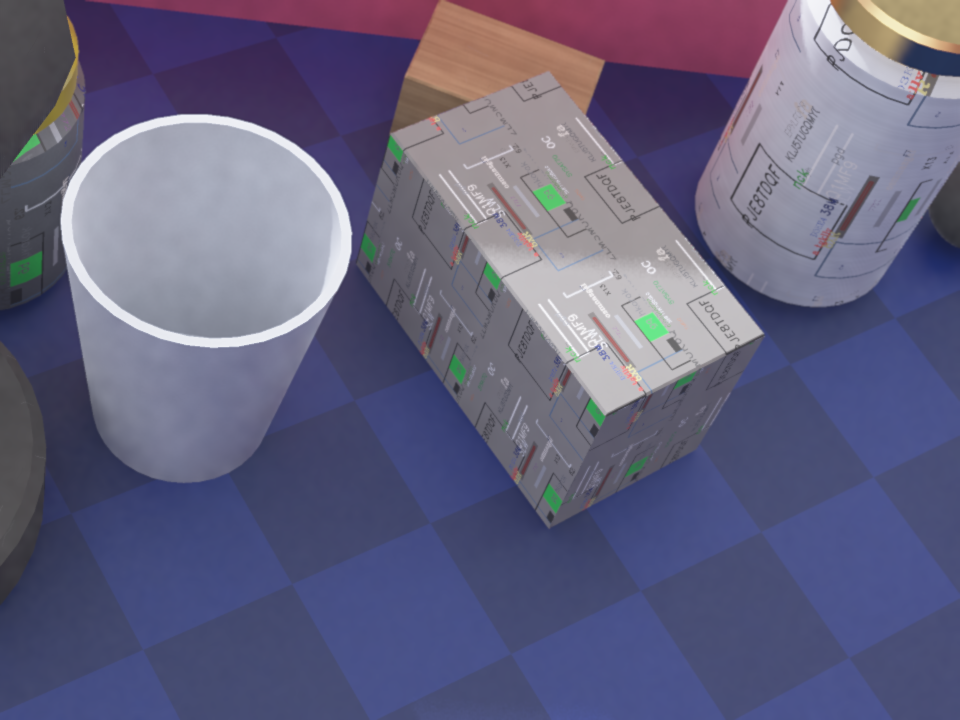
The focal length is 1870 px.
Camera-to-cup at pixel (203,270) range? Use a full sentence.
Measured from the camera, the cup at pixel (203,270) is 24.6 inches away.
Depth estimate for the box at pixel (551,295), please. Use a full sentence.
In this image, the depth of the box at pixel (551,295) is roughly 23.6 inches.
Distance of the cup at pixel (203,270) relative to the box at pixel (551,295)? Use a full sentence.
In the real scene, the box at pixel (551,295) and the cup at pixel (203,270) are separated by 4.7 inches, point to point.
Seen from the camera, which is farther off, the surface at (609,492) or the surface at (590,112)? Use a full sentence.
Out of the surface at (609,492) and the surface at (590,112), the one further from the camera is the surface at (590,112).
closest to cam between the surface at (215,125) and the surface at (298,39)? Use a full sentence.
Of the surface at (215,125) and the surface at (298,39), nearest the camera position is the surface at (215,125).
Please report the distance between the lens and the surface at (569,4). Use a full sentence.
The depth of the surface at (569,4) is 29.1 inches.
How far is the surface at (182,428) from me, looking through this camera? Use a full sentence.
From where the picture was taken, the surface at (182,428) is about 22.9 inches away.
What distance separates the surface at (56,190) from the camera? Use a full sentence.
The range from the camera to the surface at (56,190) is 23.7 inches.
